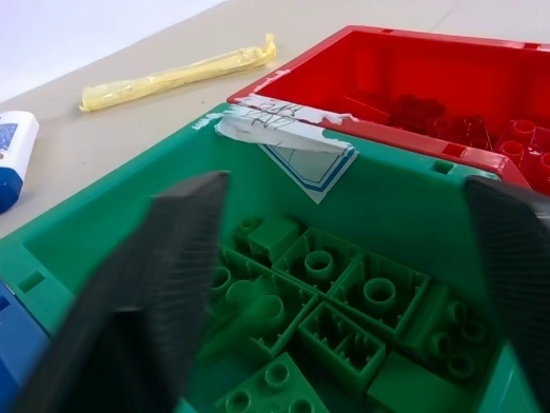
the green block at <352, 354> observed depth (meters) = 0.168
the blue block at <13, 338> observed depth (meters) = 0.128
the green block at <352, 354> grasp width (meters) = 0.022
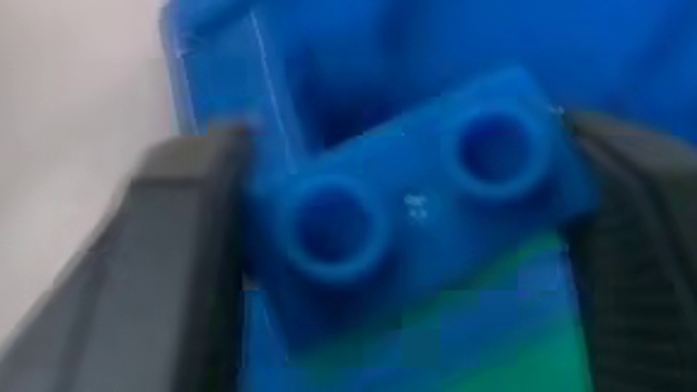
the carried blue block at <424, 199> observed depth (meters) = 0.088
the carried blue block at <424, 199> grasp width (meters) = 0.016
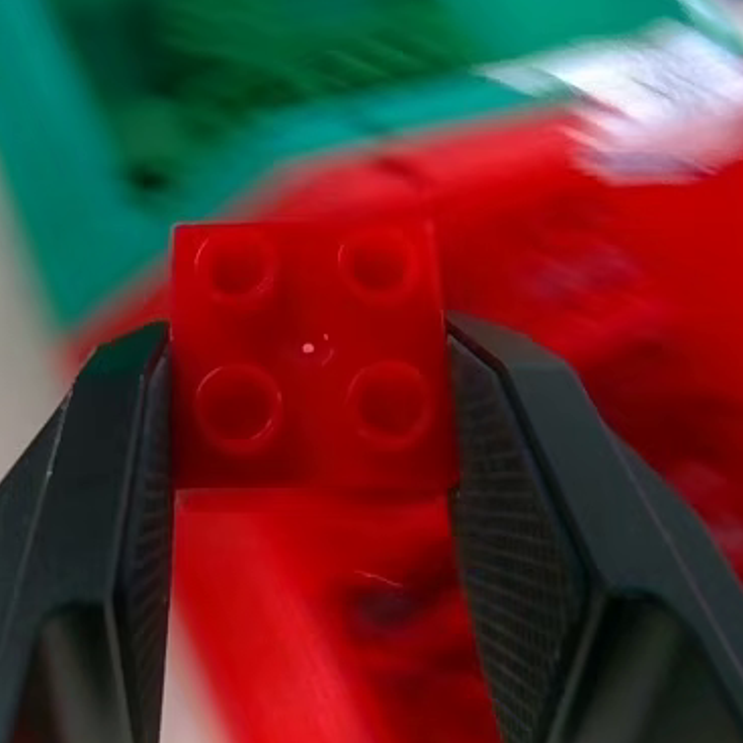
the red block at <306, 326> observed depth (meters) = 0.089
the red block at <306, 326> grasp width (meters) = 0.030
